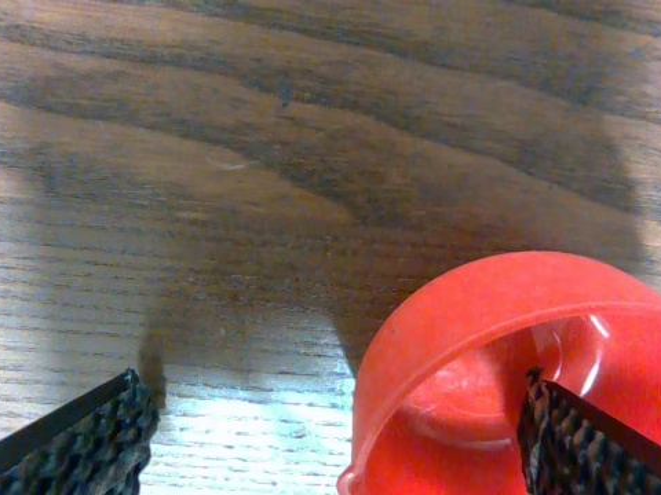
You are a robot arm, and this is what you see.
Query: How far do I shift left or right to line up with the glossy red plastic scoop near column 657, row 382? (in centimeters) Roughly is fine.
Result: I need to move sideways to line up with the glossy red plastic scoop near column 657, row 382, and the move is 6 cm right.
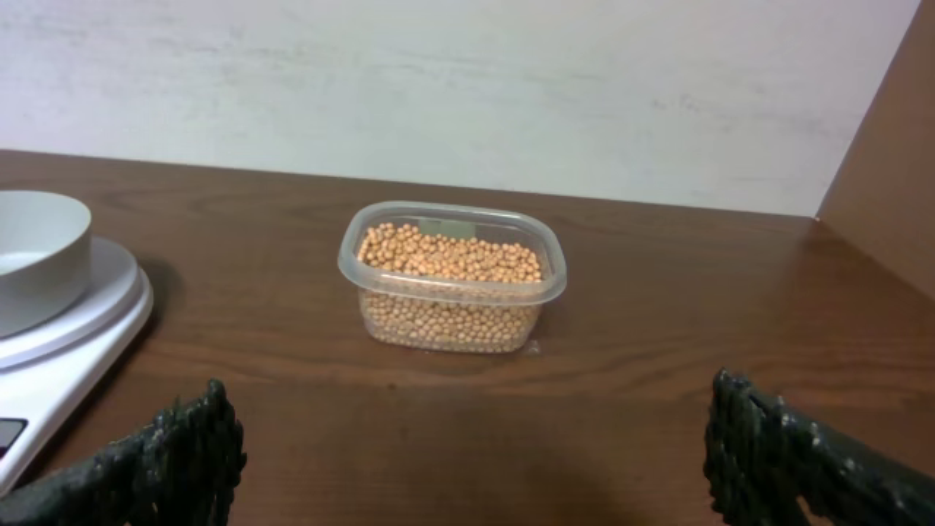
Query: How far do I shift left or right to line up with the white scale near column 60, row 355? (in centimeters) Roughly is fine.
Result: I need to move sideways to line up with the white scale near column 60, row 355, and the move is 24 cm left.
